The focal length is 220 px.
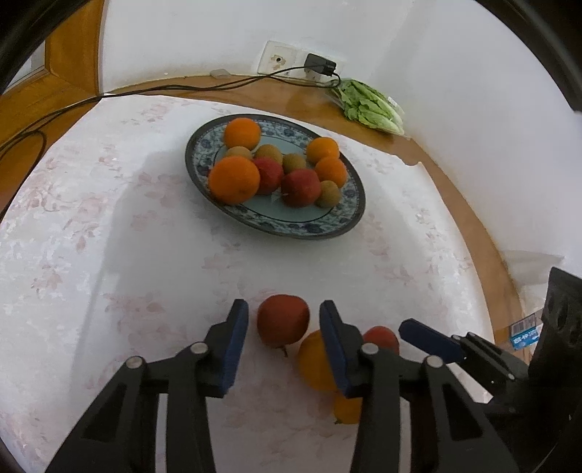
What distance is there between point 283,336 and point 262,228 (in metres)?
0.071

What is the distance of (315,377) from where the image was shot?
10.5cm

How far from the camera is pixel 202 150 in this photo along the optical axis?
0.180 metres

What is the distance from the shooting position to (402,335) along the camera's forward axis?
0.483 ft

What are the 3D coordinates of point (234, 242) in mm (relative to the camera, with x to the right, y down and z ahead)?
(-34, -5, 156)

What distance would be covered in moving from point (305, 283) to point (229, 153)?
12.3 centimetres

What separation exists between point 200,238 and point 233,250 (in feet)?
0.081

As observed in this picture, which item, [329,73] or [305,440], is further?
[329,73]

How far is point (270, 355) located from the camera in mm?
125

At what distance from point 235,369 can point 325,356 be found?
49 mm

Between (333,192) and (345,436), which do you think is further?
(333,192)

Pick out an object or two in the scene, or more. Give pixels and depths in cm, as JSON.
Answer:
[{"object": "plate", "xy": [313, 227], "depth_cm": 17.8}, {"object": "tablecloth", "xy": [146, 255], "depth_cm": 12.7}]

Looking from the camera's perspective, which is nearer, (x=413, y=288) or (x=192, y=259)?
(x=192, y=259)

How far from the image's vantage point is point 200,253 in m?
0.143

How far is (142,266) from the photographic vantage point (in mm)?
123

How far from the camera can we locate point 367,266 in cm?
19.0

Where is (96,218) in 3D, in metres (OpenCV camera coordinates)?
(-0.139, -0.023, 0.124)

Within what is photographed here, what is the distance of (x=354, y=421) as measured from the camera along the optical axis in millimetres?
97
